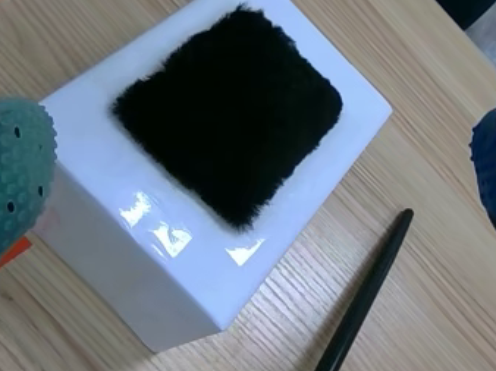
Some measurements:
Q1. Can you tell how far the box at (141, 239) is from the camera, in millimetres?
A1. It's roughly 215 millimetres from the lens.

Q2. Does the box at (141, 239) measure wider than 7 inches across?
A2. No.

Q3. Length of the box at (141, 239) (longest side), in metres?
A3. It's about 0.166 metres long.

